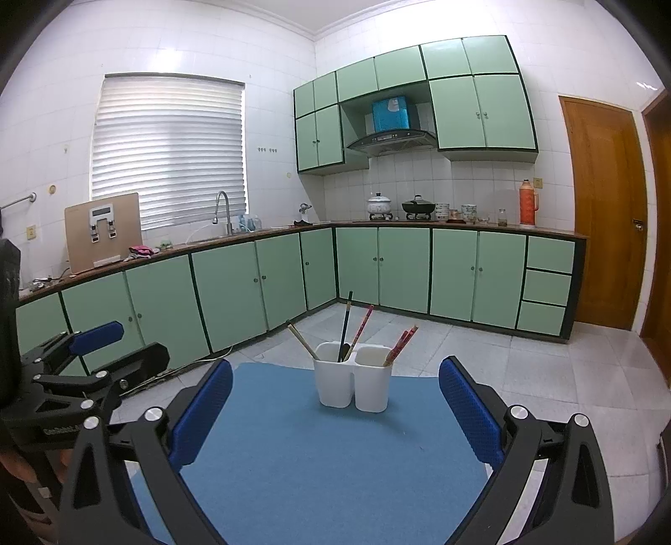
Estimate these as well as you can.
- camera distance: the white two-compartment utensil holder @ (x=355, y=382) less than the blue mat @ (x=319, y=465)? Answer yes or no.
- no
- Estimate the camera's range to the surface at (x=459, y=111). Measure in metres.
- 1.42 m
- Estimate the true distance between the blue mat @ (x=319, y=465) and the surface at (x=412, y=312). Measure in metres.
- 1.86 m
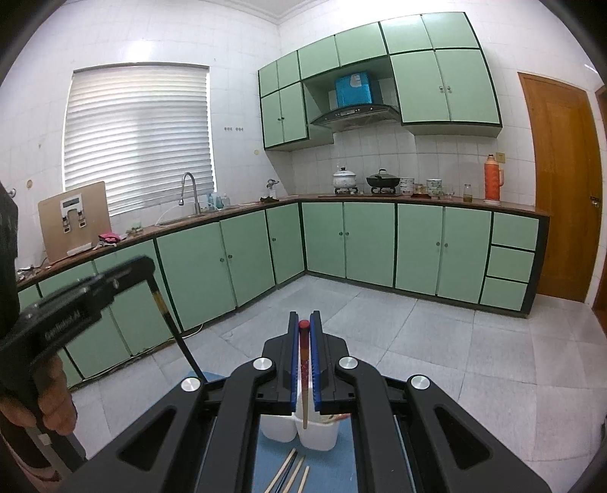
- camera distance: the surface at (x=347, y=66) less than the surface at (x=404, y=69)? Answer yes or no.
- no
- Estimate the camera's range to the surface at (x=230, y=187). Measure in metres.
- 2.15 m
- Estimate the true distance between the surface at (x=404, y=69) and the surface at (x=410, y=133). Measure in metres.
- 0.63 m
